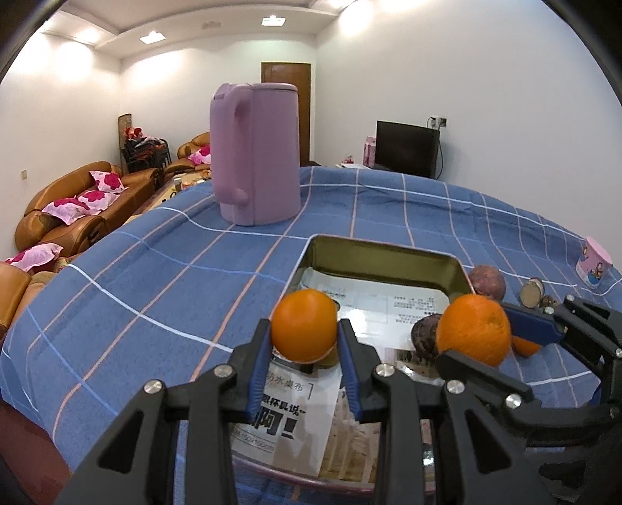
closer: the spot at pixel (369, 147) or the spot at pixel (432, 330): the spot at pixel (432, 330)
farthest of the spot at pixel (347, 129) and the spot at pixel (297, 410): the spot at pixel (347, 129)
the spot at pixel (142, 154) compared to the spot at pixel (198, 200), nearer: the spot at pixel (198, 200)
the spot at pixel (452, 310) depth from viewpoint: 10.5 centimetres
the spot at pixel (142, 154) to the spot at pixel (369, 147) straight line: 328.9 centimetres
